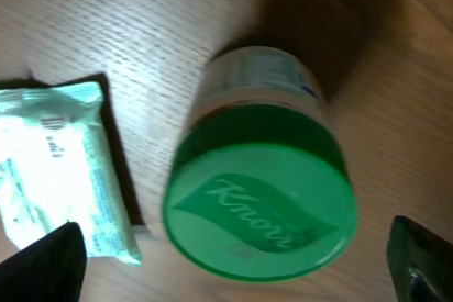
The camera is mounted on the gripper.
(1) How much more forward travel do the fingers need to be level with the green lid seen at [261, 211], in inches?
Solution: The green lid seen at [261, 211] is 0.9 inches ahead.
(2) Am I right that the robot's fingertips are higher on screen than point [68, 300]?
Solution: Yes.
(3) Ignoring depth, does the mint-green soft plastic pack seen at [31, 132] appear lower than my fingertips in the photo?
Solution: No.
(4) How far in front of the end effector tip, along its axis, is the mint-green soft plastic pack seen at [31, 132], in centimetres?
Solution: About 9.6 centimetres.
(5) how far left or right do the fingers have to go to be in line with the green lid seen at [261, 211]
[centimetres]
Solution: Just about 1.0 centimetres right.
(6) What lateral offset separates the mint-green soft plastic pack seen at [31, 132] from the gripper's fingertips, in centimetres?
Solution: About 10.6 centimetres left.
